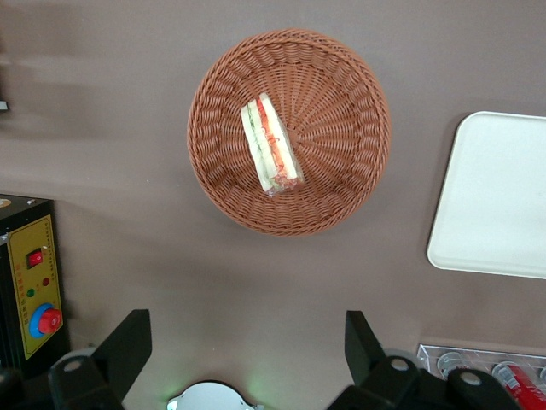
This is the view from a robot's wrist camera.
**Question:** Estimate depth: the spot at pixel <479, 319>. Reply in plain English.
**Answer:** Estimated at 61.3 cm.

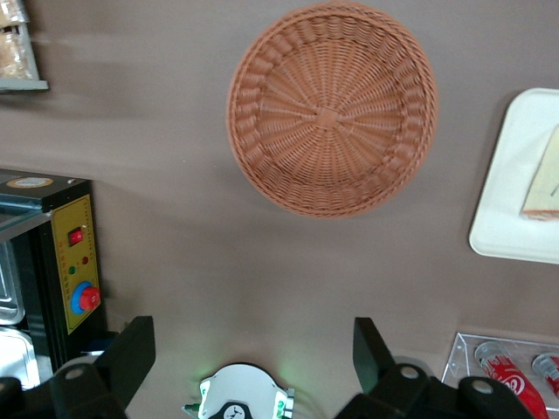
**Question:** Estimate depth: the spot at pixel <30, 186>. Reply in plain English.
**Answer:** Estimated at 53.0 cm.

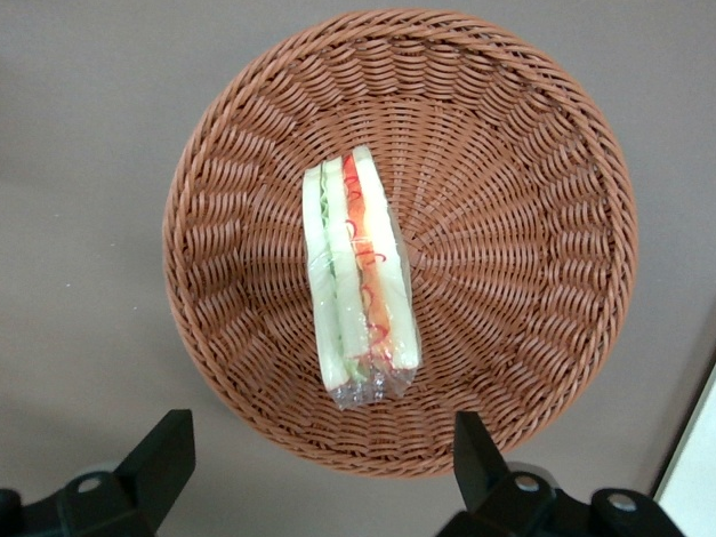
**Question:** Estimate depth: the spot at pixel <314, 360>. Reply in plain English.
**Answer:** Estimated at 33.2 cm.

